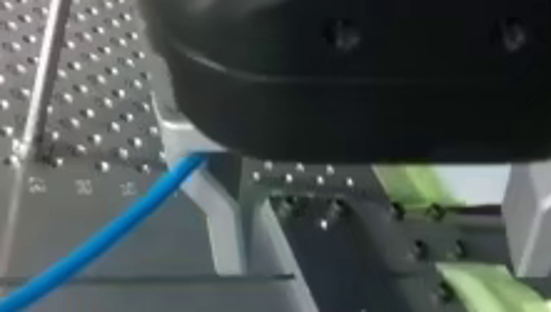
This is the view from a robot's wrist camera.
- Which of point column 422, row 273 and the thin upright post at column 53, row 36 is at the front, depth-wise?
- The thin upright post at column 53, row 36
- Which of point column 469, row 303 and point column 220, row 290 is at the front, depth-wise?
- Point column 220, row 290
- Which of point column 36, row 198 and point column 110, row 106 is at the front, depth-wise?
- Point column 36, row 198
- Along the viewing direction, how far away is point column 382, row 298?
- Roughly 35.8 centimetres
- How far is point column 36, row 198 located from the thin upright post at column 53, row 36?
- Roughly 6.9 centimetres
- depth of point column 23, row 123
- Roughly 37.0 centimetres
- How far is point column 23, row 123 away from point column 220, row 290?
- Roughly 12.6 centimetres
